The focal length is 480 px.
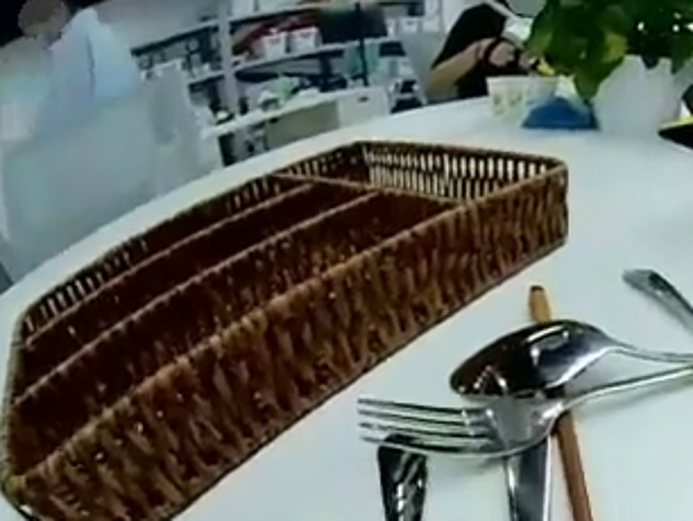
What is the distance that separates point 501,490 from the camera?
13.5 cm

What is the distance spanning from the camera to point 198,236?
0.326m

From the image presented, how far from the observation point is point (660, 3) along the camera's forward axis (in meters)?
0.457

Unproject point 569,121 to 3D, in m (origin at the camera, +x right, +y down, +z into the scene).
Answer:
(0.323, -0.231, 0.669)

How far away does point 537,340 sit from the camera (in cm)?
17.7

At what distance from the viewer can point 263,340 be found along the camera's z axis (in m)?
0.180

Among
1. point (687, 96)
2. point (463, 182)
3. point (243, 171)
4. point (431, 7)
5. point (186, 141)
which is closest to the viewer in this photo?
point (463, 182)

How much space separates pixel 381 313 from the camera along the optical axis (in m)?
0.212

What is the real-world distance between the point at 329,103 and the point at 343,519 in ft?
9.258

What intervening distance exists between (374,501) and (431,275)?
0.369 ft

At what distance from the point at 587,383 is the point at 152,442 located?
171 mm

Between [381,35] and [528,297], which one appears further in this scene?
[381,35]

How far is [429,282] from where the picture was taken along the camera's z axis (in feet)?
0.739

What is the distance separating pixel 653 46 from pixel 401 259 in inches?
21.53

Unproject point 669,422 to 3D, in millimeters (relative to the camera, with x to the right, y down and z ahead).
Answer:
(115, 57, 136)

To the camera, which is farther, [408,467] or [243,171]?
[243,171]

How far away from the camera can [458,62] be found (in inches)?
55.05

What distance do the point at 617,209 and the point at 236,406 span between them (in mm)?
311

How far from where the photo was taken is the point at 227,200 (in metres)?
0.411

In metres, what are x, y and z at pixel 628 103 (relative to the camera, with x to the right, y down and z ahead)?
(0.370, -0.246, 0.574)

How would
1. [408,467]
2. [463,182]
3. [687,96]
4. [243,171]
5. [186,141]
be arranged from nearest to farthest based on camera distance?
[408,467] → [463,182] → [687,96] → [243,171] → [186,141]

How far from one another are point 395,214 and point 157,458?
0.193m

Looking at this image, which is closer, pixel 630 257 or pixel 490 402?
pixel 490 402
